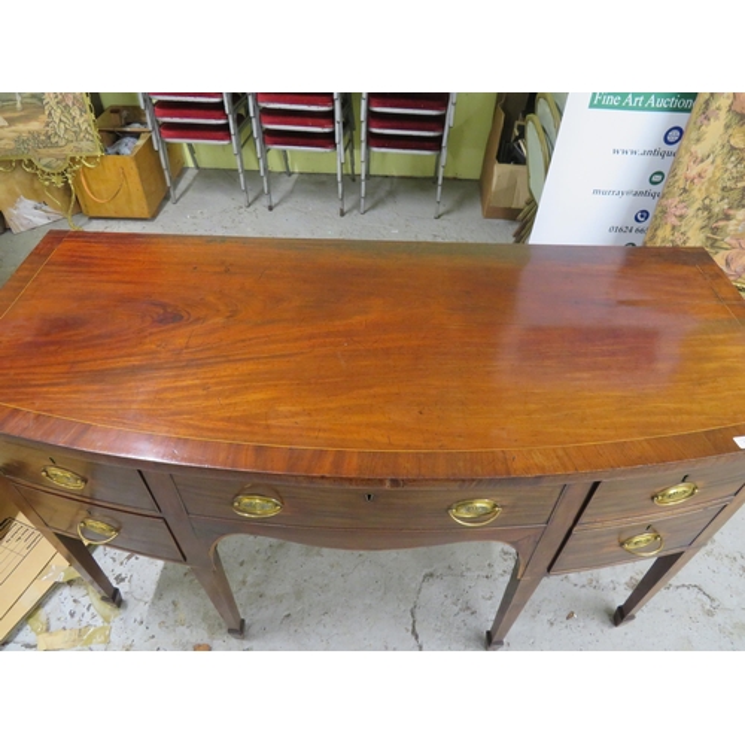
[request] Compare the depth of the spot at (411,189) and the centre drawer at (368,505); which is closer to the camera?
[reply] centre drawer at (368,505)
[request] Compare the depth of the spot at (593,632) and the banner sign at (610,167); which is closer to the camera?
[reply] spot at (593,632)
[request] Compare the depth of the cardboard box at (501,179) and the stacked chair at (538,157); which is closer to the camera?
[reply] stacked chair
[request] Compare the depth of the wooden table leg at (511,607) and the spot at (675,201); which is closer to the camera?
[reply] wooden table leg at (511,607)
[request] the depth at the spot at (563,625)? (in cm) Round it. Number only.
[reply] 205
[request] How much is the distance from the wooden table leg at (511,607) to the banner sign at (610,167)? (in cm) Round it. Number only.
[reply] 147
